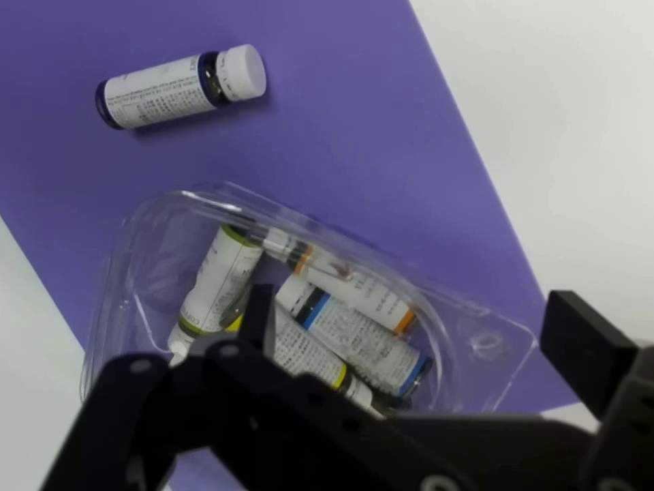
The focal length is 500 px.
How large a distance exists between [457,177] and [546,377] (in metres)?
0.106

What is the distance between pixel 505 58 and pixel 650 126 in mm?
63

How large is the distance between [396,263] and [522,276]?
0.058m

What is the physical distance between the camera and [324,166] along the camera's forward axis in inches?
9.41

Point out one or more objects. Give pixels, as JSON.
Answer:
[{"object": "clear plastic box", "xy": [161, 272]}]

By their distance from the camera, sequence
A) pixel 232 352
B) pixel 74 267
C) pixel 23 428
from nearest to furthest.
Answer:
1. pixel 232 352
2. pixel 74 267
3. pixel 23 428

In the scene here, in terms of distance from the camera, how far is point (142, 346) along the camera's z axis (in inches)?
11.02

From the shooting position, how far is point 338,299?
23.6 centimetres

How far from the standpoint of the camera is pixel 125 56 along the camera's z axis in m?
0.249

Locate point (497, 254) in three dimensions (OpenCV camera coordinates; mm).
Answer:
(78, 4, 230)

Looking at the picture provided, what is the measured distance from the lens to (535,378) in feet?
0.798

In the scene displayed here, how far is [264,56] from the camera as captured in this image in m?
0.231

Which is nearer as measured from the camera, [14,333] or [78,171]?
[78,171]

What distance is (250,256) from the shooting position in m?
0.242

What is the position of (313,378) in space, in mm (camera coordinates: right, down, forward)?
(-3, 26, 98)

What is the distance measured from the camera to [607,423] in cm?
8.7

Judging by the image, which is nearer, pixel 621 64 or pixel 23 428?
pixel 621 64

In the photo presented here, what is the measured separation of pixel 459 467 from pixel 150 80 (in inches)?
8.14
